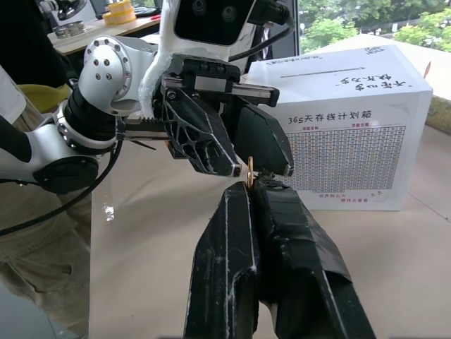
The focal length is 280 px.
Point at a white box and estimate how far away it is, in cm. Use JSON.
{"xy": [353, 134], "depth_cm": 24.9}
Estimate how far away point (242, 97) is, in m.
0.169
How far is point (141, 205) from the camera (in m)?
0.402
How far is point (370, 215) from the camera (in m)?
0.298
